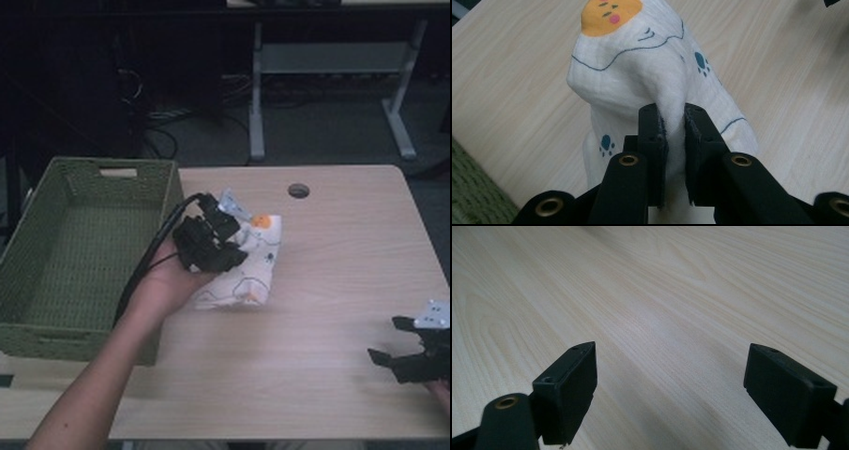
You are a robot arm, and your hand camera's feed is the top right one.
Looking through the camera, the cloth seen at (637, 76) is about 110 millimetres away.
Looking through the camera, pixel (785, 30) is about 304 millimetres away.
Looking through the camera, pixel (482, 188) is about 238 millimetres away.
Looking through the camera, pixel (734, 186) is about 62 millimetres away.
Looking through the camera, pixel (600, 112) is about 155 millimetres away.
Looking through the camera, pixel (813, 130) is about 261 millimetres away.
